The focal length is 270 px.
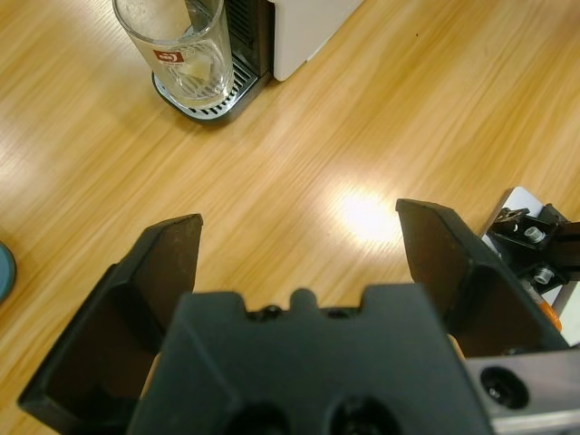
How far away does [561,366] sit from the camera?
47mm

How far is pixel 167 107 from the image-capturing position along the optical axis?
0.899ft

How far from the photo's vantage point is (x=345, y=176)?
11.40 inches

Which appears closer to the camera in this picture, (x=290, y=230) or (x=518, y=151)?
(x=290, y=230)

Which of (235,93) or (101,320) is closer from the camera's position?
(101,320)

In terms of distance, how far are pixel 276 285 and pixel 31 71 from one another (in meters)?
0.33

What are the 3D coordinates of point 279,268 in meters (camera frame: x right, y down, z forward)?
(-0.017, 0.034, 0.272)

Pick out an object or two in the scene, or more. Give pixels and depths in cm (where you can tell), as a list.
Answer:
- drip tray (237, 93): 25.7 cm
- glass (179, 46)

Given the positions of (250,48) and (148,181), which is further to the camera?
(148,181)

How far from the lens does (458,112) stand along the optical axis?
313 mm

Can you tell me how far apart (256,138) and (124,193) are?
0.14 meters

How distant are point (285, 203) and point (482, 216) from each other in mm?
223

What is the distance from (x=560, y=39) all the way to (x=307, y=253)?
1.494ft

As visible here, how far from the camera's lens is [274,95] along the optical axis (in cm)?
28.9

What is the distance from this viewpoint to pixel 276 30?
21.5 centimetres

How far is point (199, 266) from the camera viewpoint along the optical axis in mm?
263

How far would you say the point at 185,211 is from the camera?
26.7cm

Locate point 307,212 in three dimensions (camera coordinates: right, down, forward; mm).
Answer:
(12, -23, 281)
